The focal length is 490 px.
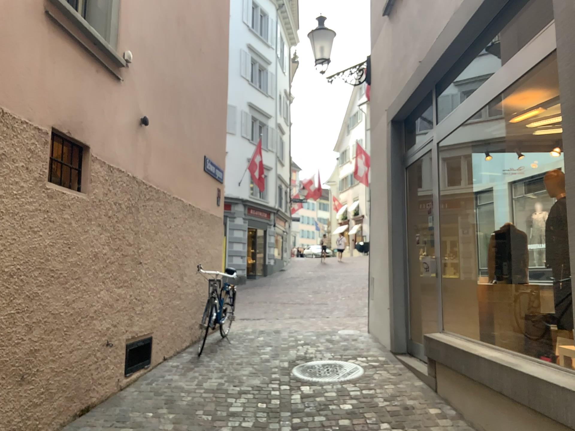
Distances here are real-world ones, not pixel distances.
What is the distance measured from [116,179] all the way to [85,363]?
4.88 feet

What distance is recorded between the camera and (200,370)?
472 centimetres

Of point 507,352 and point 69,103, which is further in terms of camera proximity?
point 69,103

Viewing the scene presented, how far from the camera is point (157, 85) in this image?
16.1 feet

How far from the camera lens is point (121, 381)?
4.11 m

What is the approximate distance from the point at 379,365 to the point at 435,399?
1123 millimetres

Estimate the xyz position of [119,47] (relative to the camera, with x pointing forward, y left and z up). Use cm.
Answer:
(416, 140, 144)

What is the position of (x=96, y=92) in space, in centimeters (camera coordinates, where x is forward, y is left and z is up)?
(376, 144, 96)

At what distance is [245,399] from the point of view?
3.90 meters

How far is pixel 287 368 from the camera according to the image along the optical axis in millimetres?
4859

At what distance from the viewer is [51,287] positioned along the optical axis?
316cm

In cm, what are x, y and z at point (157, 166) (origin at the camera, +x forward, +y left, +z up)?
(496, 128, 51)

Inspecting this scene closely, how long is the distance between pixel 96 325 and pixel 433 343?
2678mm

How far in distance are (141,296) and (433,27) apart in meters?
3.58

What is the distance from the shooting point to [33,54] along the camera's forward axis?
2.97 m

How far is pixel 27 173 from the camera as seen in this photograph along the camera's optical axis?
2.90m

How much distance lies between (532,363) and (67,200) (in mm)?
3099

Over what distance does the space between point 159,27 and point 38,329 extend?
3.22 metres

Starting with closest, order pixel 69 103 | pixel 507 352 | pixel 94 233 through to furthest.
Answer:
pixel 507 352 → pixel 69 103 → pixel 94 233

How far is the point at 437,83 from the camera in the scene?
4297 millimetres

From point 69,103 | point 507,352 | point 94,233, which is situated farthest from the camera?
point 94,233
